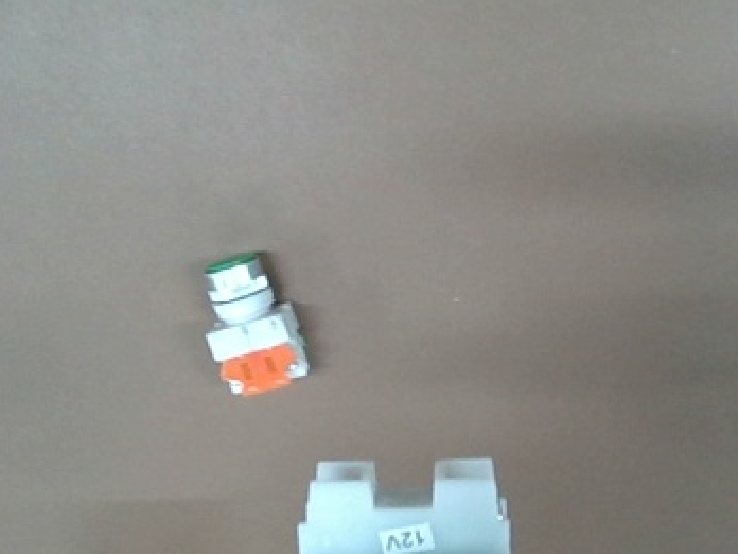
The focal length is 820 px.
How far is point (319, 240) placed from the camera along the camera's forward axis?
405 millimetres

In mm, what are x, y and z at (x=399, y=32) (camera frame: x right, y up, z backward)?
(15, 111, -383)

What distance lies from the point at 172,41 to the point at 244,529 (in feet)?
0.81

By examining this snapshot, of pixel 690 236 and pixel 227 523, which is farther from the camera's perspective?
pixel 227 523

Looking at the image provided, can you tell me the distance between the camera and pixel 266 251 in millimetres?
408

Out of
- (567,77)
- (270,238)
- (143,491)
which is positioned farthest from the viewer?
(143,491)

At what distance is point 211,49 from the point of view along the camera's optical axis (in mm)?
390

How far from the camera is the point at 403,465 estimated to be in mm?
427

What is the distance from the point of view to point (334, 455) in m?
0.43

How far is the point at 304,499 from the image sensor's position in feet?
1.43

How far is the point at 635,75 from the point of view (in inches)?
14.90

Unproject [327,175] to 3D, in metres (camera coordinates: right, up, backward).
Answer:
(-0.019, 0.048, -0.398)

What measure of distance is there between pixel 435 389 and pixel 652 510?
0.14 metres

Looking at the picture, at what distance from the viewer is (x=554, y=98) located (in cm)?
38.3

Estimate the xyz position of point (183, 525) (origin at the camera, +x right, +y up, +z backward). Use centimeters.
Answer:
(-9.8, -13.3, -44.2)

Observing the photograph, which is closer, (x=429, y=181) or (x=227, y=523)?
(x=429, y=181)

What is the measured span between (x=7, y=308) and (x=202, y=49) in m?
0.16

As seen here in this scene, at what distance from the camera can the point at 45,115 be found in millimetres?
402

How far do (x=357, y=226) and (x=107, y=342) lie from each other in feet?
0.45

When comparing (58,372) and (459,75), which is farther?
(58,372)

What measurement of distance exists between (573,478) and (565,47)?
0.714 feet

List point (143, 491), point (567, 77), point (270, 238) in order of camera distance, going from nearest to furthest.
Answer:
point (567, 77), point (270, 238), point (143, 491)

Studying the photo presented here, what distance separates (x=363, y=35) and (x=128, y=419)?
0.22 m
